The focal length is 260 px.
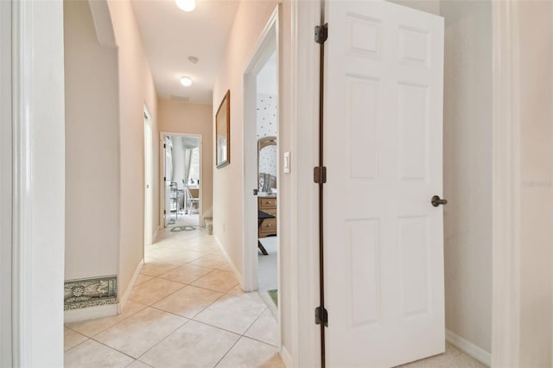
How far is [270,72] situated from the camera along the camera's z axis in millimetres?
3805

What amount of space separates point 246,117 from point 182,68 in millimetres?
2258

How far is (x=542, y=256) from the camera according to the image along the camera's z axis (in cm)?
86

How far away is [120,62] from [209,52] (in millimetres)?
1618

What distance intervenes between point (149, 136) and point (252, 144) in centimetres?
256

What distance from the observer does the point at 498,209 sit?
86 centimetres

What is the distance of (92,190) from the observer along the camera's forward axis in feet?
6.04

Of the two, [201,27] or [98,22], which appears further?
[201,27]

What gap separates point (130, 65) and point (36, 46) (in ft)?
6.89

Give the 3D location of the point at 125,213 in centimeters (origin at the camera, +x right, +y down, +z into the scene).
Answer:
(-125, 25, 211)

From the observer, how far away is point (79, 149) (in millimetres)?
1797

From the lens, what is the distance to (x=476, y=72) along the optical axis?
1.42 metres

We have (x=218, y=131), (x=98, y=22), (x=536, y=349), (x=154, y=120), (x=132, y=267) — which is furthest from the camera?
(x=154, y=120)

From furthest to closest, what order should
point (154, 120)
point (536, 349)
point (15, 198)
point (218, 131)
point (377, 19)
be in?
point (154, 120) → point (218, 131) → point (377, 19) → point (536, 349) → point (15, 198)

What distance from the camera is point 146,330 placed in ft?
5.50

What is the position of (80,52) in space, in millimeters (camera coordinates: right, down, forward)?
(-1364, -918, 1778)

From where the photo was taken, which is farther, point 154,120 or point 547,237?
point 154,120

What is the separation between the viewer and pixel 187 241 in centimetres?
416

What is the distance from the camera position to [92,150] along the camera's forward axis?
1.83m

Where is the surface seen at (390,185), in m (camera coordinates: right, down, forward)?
(0.60, 0.01, 1.33)

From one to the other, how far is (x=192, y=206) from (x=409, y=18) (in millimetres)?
8167

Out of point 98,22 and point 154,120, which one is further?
point 154,120

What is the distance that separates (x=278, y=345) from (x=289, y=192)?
0.91 m
